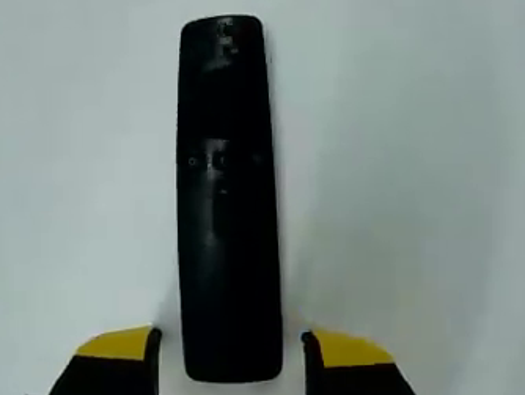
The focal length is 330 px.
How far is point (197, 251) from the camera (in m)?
0.111
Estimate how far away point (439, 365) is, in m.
0.120
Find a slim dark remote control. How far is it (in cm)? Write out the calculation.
Location: (228, 241)
Opposite edges: (178, 202), (276, 197)
Apparent size = √((276 - 178)² + (202 - 197)²) = 98 px
True size ≈ 3.5 cm
Distance from the camera = focal length × true size / apparent size = 330 × 3.5 / 98 = 11.8 cm
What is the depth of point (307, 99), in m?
0.150
